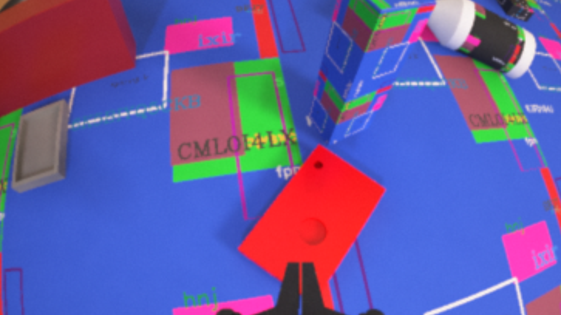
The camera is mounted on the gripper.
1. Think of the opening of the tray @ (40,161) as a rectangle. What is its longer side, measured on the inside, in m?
0.067
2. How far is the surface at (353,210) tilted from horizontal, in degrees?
0
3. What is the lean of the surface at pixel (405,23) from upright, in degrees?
0
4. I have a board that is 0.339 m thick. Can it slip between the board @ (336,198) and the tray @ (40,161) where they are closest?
nope
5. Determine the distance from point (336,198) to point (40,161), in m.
0.250
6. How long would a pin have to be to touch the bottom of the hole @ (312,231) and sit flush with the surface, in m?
0.004
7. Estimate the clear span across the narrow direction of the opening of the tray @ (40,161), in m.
0.046
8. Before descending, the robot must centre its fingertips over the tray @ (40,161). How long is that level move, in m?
0.244
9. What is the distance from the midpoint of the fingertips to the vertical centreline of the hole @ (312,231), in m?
0.043
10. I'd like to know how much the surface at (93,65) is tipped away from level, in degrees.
90
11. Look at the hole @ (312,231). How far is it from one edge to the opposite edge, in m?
0.019
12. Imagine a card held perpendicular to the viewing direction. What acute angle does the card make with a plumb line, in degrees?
64
